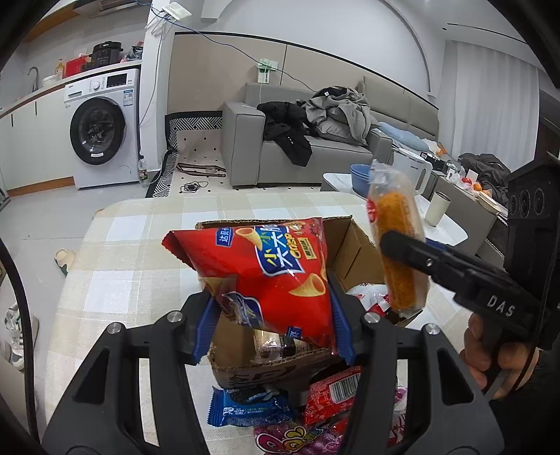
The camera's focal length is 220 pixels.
What's the distance from my viewpoint to the box at x=354, y=252 (metres)? Roughly 0.31 m.
As seen in the photo, which lies farther from the camera: the desk at x=115, y=266 or the red chip bag at x=266, y=270? The desk.
From where this photo was taken, how far away is the point at x=239, y=40 (metres)? Roughly 1.80 m.
